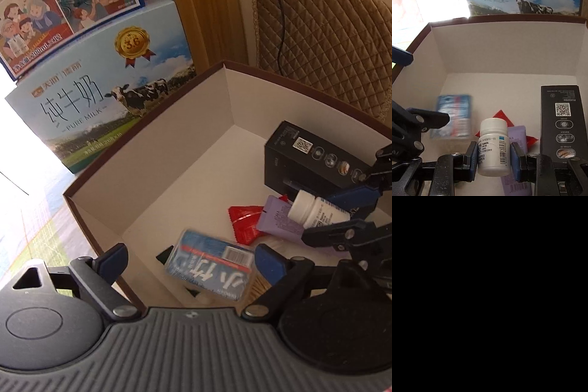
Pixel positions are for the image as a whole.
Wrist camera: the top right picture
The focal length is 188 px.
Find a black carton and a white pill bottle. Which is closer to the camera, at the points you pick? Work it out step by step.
Black carton: at (564, 121), depth ≈ 17.0 cm
White pill bottle: at (494, 146), depth ≈ 12.9 cm
Depths: 12.9 < 17.0
Closer to the camera: white pill bottle
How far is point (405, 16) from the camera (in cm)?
138.6
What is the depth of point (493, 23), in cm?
25.7
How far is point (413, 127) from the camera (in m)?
0.125
